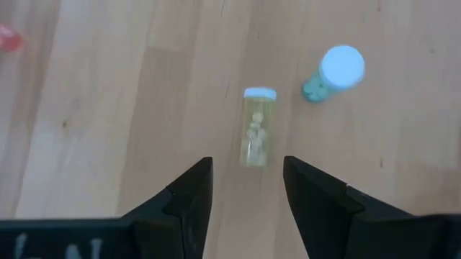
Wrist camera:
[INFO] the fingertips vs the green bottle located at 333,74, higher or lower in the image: lower
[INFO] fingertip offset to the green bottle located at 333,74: right 53 millimetres, up 37 millimetres, forward 52 millimetres
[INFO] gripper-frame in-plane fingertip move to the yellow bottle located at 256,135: right 12 millimetres, down 21 millimetres
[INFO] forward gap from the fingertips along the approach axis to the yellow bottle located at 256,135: 94 millimetres
